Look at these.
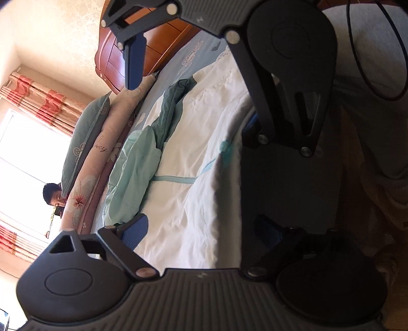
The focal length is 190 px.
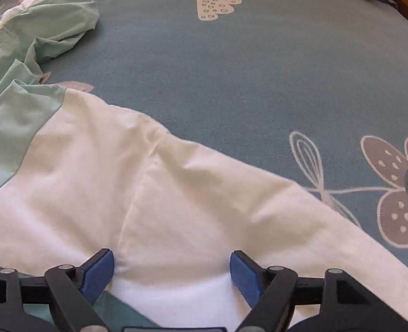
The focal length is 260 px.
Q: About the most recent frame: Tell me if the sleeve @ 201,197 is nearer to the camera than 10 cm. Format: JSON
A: {"result": false}
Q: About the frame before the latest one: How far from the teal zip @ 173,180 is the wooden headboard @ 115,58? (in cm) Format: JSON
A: {"result_cm": 152.5}
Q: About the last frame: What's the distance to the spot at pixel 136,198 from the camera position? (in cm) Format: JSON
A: {"result_cm": 16.4}
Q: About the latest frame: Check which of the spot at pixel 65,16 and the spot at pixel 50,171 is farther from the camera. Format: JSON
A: {"result": "spot at pixel 65,16"}
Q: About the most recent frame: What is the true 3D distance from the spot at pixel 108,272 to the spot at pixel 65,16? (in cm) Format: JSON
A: {"result_cm": 30.3}
